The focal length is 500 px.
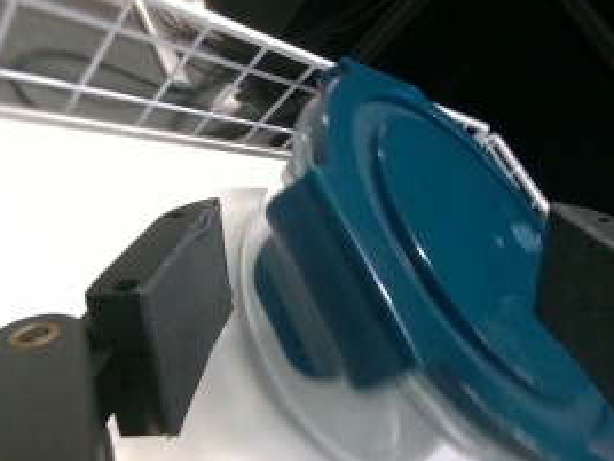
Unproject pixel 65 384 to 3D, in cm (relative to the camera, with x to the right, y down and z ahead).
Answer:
(-3.0, 1.9, 6.4)

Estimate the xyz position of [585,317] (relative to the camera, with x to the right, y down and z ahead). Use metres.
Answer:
(0.054, 0.017, 0.092)

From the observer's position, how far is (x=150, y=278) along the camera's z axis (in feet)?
0.259

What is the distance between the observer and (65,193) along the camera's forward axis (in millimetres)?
322

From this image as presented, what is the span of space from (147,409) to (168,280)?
2.1 cm

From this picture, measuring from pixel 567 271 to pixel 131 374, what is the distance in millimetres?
84

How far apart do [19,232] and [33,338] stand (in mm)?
244

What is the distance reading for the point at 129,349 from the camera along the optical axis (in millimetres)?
78

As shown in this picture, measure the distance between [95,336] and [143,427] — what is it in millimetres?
18

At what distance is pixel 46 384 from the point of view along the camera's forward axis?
64mm

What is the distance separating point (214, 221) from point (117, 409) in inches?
1.70

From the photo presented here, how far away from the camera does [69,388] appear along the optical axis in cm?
6.3

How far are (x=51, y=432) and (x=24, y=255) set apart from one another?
0.842ft

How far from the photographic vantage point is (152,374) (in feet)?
0.261

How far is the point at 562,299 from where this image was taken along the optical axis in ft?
0.330

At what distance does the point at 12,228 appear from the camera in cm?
28.8

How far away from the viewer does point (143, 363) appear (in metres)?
0.079

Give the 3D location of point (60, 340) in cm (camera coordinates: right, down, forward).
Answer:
(-3.4, 1.6, 7.2)
